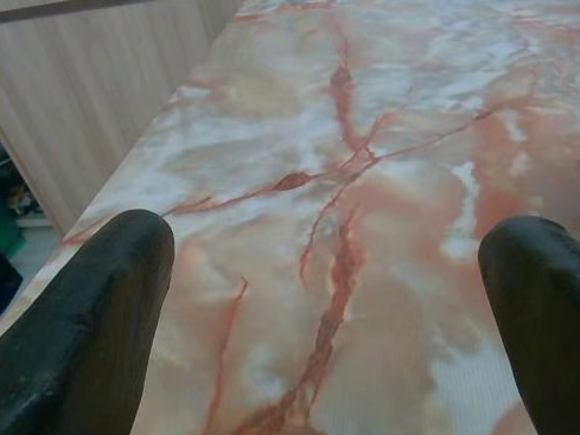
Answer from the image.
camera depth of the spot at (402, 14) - 46.4cm.
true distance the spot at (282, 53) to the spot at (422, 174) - 23.2cm.
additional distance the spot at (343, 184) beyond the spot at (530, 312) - 16.7cm.
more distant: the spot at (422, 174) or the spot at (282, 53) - The spot at (282, 53).
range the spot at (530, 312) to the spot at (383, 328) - 9.4cm.
